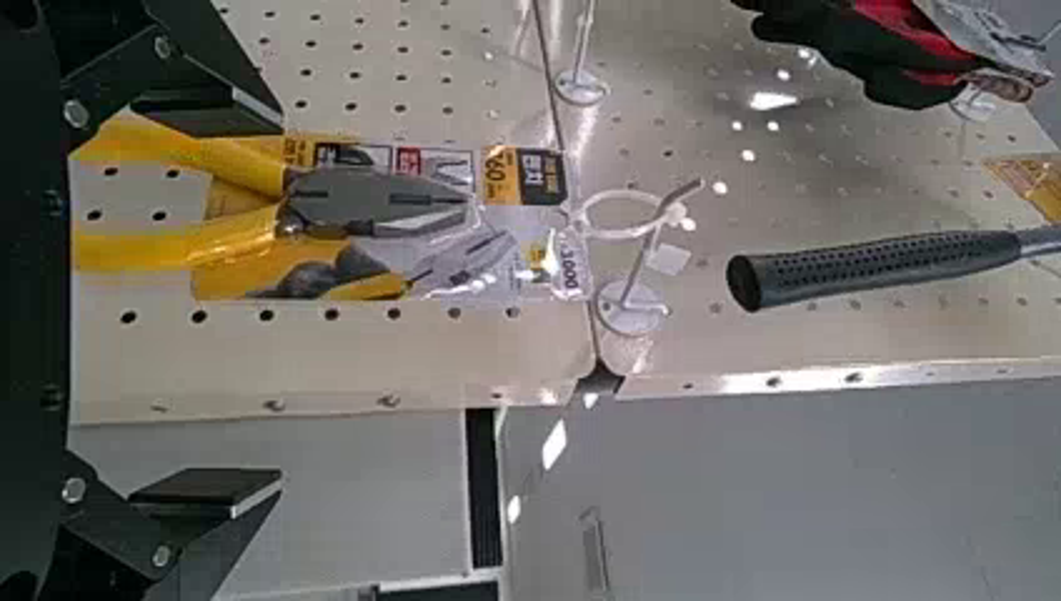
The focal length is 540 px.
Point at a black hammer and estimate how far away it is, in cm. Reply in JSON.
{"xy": [877, 264], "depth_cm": 22.0}
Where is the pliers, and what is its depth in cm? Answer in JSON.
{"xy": [276, 214], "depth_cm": 17.7}
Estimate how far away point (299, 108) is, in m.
0.319
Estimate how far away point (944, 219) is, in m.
0.357
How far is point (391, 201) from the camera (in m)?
0.187
